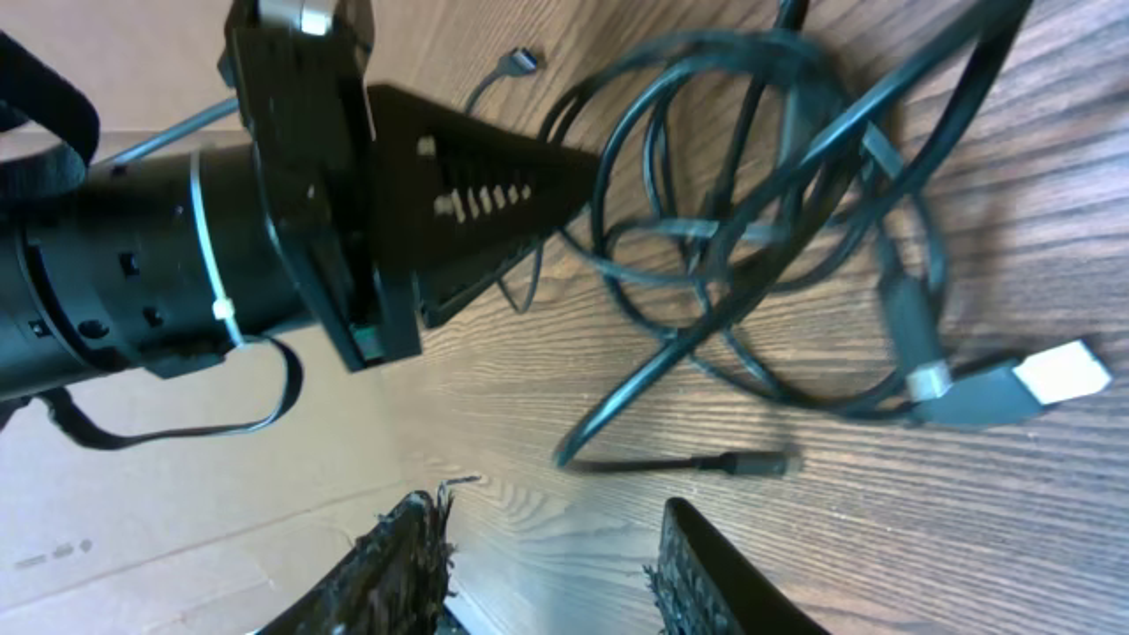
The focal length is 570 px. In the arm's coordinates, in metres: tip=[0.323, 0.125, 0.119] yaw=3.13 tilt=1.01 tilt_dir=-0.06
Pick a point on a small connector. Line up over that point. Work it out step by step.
Small connector: pixel (997, 395)
Going straight down, the gripper lands at: (954, 351)
Gap right in the picture: about 0.013 m
Gap up in the picture: about -0.007 m
Picture right, in the arm's axes = (cos(yaw), sin(yaw)) = (cos(3.13), sin(3.13)) = (-1.000, 0.012)
Picture up, in the arm's axes = (-sin(yaw), cos(yaw)) = (-0.012, -1.000)
Move = gap right * picture right + gap up * picture up = 0.013 * (-1.000, 0.012) + (-0.007) * (-0.012, -1.000) = (-0.013, 0.007) m
New position = tip + move = (0.323, 0.125) + (-0.013, 0.007) = (0.310, 0.132) m
Distance to move = sqrt((-0.013)^2 + 0.007^2) = 0.015 m
Lined up before moving (within 0.02 m)? 0.015 < 0.02, so yes
